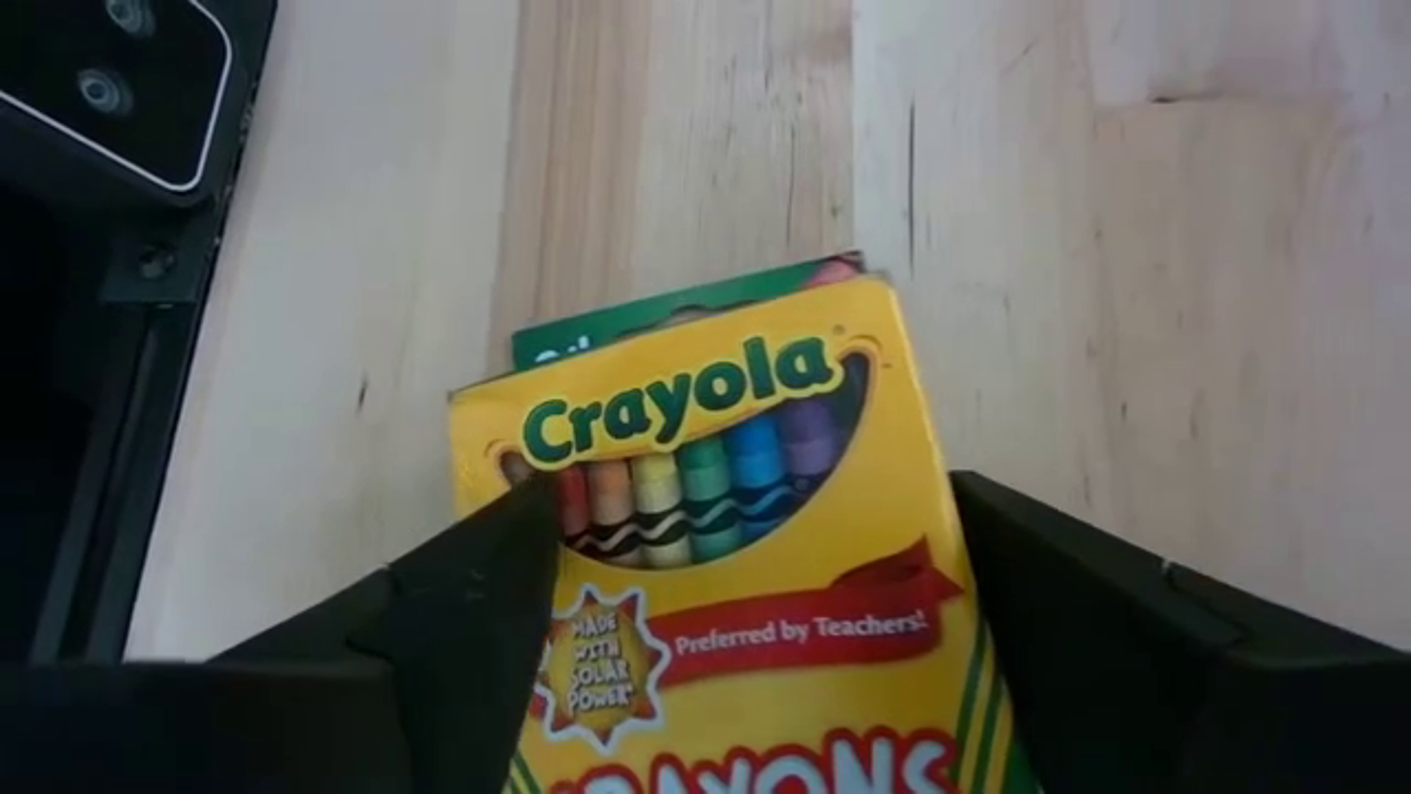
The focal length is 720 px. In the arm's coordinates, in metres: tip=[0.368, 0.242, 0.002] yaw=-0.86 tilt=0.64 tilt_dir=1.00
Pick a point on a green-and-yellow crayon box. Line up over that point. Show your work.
Green-and-yellow crayon box: at (772, 658)
Going straight down, the gripper lands at: (771, 515)
Offset right in the image ≈ 0.002 m
Offset up in the image ≈ -0.019 m
Image right, in the arm's axes = (cos(yaw), sin(yaw)) = (cos(-0.86), sin(-0.86)) = (0.652, -0.758)
Image up, in the arm's axes = (-sin(yaw), cos(yaw)) = (0.758, 0.652)
Move = offset right * image right + offset up * image up = 0.002 * (0.652, -0.758) + (-0.019) * (0.758, 0.652) = (-0.013, -0.014) m
Target = tip + move = (0.368, 0.242) + (-0.013, -0.014) = (0.355, 0.228) m
Distance to move = sqrt((-0.013)^2 + (-0.014)^2) = 0.019 m
Lined up already (within 0.02 m)? 0.019 < 0.02, so yes
